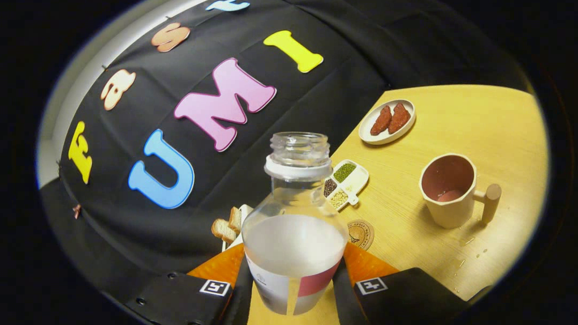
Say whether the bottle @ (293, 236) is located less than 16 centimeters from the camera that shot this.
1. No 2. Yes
2
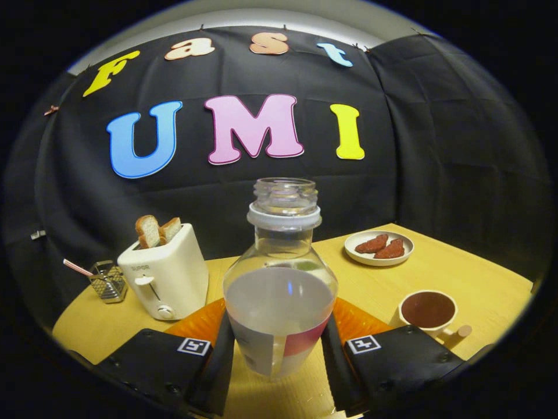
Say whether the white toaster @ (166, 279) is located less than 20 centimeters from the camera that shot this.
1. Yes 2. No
2
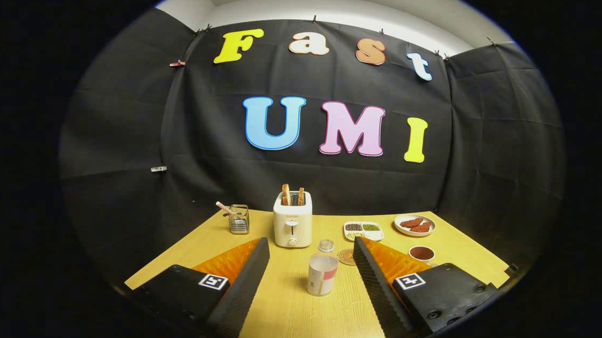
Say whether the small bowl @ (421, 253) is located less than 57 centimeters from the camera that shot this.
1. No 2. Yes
2
